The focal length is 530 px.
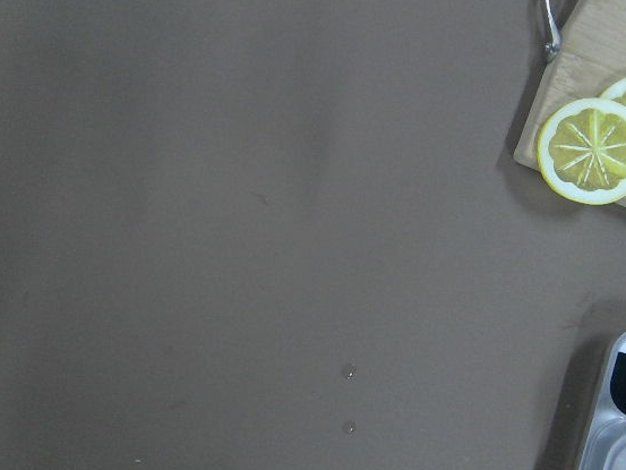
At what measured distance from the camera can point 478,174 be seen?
0.30m

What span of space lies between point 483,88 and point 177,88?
0.18m

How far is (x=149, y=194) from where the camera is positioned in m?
0.30

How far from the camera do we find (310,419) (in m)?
0.30

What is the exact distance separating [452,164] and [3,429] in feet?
0.96

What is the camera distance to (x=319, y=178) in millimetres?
303

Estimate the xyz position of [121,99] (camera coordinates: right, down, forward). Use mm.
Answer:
(-108, -77, 301)

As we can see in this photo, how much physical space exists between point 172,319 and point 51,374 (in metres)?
0.07

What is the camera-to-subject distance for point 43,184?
0.30m

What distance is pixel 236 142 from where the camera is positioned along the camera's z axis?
302 millimetres

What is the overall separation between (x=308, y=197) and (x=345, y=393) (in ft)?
0.38

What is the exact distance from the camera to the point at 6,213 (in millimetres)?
299

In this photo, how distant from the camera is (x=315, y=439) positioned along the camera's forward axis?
300mm

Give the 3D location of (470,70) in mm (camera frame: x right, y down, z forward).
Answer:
(92, -96, 305)

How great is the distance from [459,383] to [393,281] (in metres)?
0.07

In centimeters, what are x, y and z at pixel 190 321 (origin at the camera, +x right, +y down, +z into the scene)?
(-6.9, 4.9, 30.0)

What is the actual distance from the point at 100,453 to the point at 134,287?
0.310ft

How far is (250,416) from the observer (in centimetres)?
30.0
